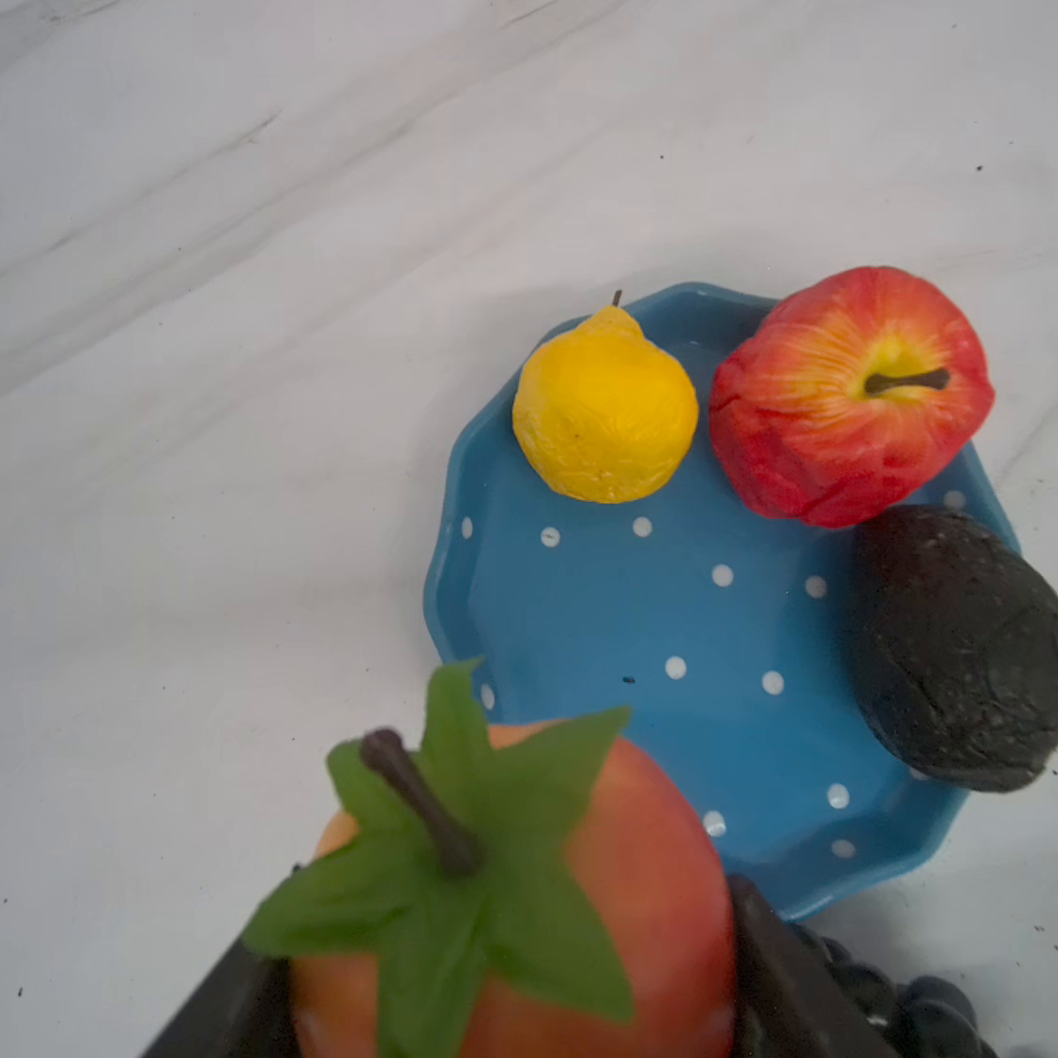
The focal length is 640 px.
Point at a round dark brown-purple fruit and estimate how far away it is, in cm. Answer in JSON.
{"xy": [959, 645], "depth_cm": 16.7}
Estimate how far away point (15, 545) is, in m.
0.232
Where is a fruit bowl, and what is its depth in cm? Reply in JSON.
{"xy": [669, 605], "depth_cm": 22.1}
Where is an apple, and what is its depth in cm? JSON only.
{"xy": [851, 396], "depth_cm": 16.5}
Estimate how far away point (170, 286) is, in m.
0.250
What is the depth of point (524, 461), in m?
0.228
